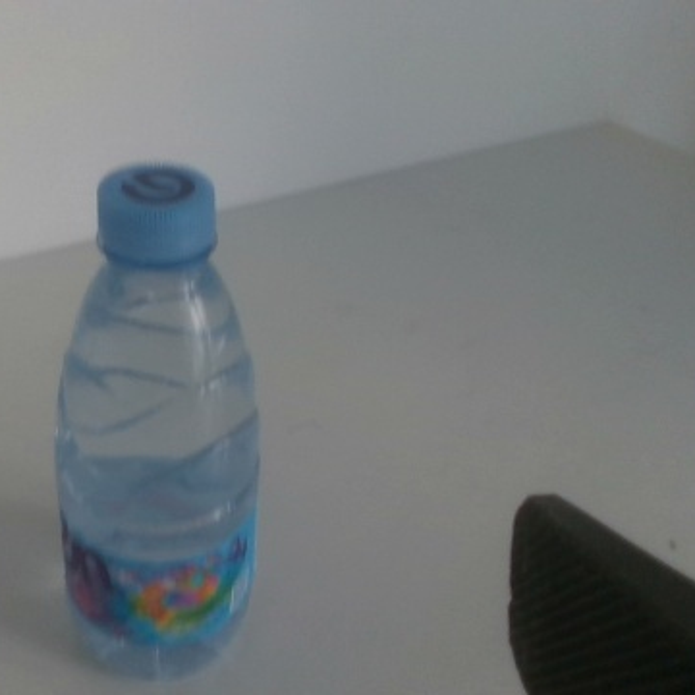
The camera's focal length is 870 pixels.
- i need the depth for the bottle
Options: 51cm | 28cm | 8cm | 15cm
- 28cm
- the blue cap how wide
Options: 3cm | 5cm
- 3cm
